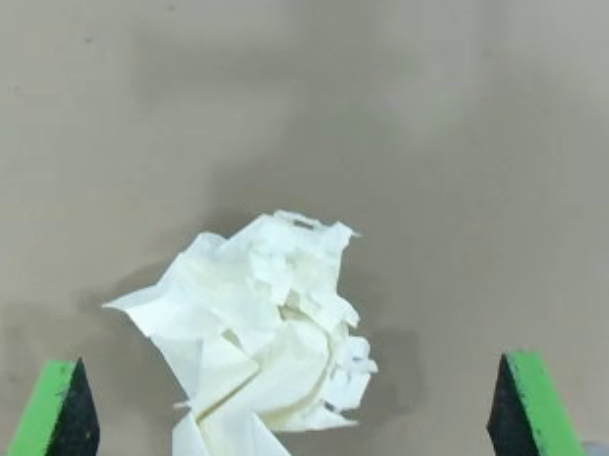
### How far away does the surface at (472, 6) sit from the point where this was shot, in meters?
Approximately 0.146 meters.

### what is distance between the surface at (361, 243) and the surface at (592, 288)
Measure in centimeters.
Approximately 5.8 centimeters.

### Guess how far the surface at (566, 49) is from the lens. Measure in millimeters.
About 148 millimeters from the camera.

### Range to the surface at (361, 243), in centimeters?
Looks like 16.1 centimeters.

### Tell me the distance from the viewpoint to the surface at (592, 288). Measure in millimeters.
It's about 163 millimeters away.

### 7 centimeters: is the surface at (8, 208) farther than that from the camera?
yes

